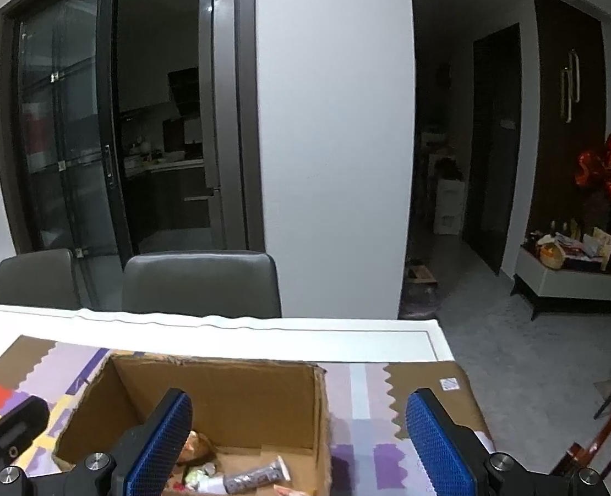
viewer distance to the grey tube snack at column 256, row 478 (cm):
30
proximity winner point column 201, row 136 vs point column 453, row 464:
point column 453, row 464
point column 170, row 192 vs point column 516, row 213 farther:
point column 170, row 192
